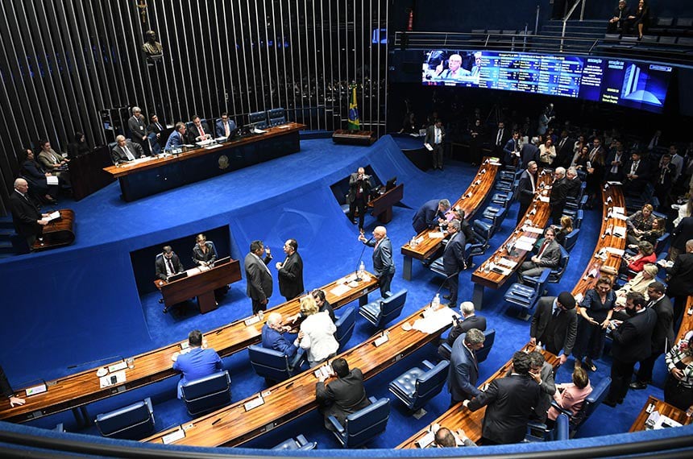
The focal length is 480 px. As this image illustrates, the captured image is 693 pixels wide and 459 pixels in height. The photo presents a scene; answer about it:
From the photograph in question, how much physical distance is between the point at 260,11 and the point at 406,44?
4.85 metres

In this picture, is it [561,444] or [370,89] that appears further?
[370,89]

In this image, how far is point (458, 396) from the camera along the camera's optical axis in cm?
537

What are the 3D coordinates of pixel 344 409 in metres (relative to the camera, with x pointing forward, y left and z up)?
(5.34, 0.02, -2.00)

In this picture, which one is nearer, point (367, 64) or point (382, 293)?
point (382, 293)

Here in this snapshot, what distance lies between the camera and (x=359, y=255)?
34.8ft

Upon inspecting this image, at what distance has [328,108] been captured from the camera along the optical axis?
17.0 meters

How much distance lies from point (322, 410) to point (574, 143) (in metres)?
10.6

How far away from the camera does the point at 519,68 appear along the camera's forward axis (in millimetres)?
13992

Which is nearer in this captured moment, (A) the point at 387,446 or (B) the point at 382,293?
(A) the point at 387,446

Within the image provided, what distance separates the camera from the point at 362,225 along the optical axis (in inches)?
460

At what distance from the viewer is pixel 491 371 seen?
23.4 ft

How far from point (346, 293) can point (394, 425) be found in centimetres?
229

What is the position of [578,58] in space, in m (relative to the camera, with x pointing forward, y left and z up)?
(12.59, -6.09, 4.48)

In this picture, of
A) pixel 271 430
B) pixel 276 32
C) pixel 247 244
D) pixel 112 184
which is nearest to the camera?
pixel 271 430

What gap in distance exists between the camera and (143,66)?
1361cm

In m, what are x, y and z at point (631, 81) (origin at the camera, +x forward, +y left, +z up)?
(11.24, -6.66, 3.46)

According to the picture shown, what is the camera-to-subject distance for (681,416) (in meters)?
5.05

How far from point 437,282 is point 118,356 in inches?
230

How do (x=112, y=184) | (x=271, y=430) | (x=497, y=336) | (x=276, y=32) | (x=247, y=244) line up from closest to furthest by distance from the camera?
(x=271, y=430), (x=497, y=336), (x=247, y=244), (x=112, y=184), (x=276, y=32)

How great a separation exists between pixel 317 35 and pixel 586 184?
9.79 meters

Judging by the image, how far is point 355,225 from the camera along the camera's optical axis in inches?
468

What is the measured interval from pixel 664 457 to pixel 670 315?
5918 mm
